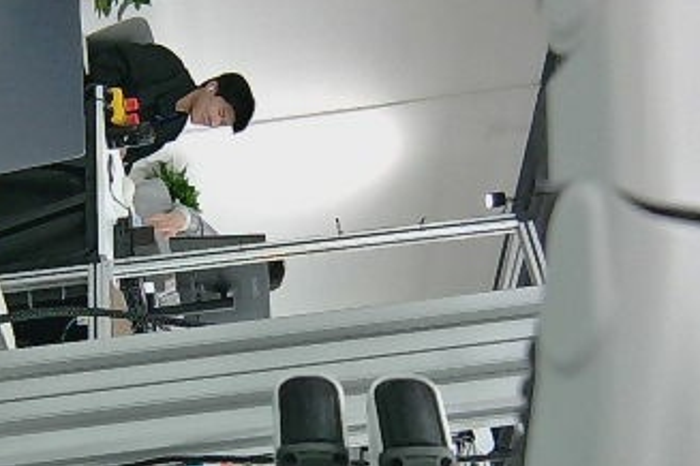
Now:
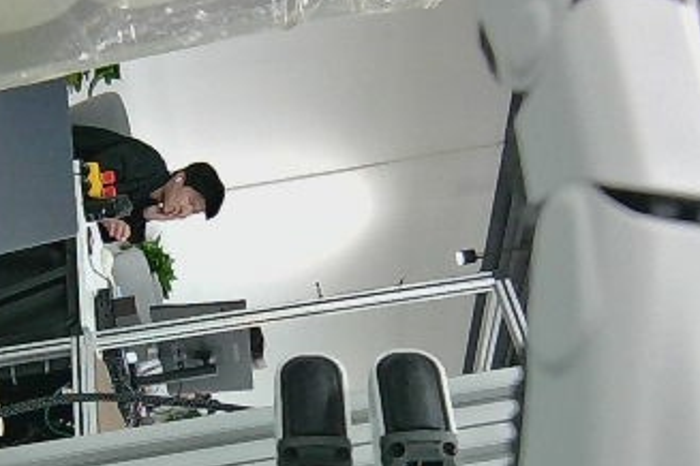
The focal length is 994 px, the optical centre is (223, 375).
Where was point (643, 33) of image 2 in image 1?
moved
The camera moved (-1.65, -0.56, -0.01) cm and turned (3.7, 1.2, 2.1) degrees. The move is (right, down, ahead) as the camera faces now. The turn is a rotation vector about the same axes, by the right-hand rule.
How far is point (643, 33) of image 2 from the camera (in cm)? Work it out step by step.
Same point in image 1: it moved, so can't triangulate
Depth ≈ 8.5 cm
